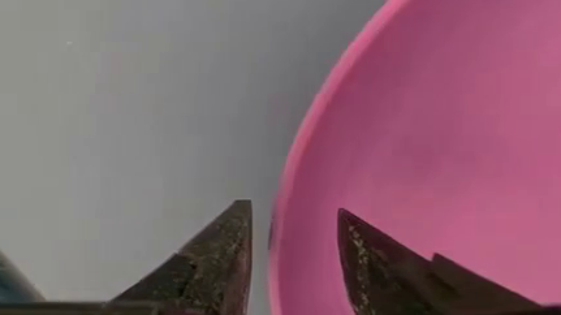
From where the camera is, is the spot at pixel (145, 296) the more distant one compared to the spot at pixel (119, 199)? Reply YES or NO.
NO
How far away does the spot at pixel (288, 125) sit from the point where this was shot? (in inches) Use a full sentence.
The camera is separated from the spot at pixel (288, 125) by 5 inches.
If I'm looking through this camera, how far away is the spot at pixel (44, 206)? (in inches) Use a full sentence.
The estimated depth of the spot at pixel (44, 206) from the camera is 6 inches.
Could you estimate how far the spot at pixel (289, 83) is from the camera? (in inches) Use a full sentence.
Measured from the camera, the spot at pixel (289, 83) is 5 inches away.
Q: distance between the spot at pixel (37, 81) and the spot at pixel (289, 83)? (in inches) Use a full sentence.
In the real scene, the spot at pixel (37, 81) and the spot at pixel (289, 83) are separated by 3 inches, point to point.
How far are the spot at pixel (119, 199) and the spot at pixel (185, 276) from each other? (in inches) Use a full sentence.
A string stretched from the spot at pixel (119, 199) to the spot at pixel (185, 276) would measure 4 inches.
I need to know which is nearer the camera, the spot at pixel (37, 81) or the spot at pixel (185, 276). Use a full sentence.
Comparing the spot at pixel (37, 81) and the spot at pixel (185, 276), the smaller distance from the camera belongs to the spot at pixel (185, 276).
